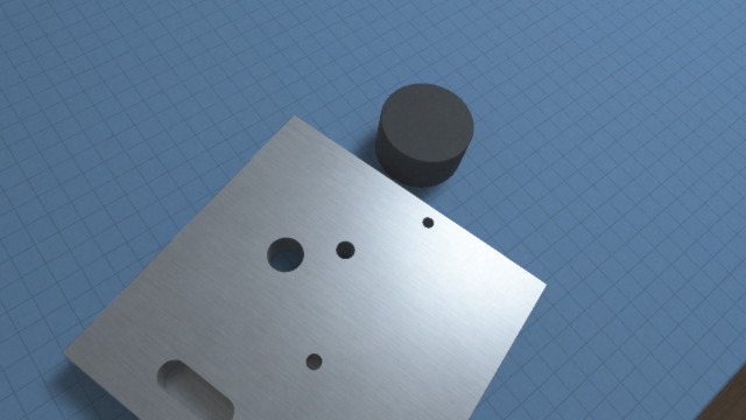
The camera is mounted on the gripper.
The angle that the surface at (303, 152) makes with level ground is 0°.
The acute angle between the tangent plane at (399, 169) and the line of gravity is 0°.
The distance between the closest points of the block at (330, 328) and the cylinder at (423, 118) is 0.5 inches.
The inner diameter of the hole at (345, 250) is 0.4 inches.
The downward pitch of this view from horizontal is 64°.
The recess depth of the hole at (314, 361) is 0.6 inches.
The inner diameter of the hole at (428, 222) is 0.3 inches.
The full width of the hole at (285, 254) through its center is 0.8 inches.
